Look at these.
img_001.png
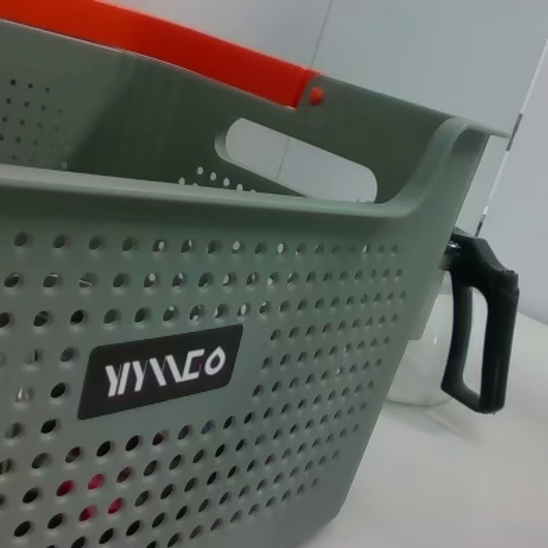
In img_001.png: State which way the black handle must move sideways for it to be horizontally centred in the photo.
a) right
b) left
b)
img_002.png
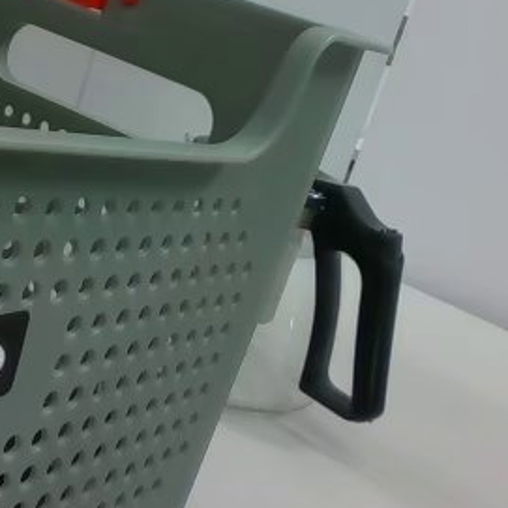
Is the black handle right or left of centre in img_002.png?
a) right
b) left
a)
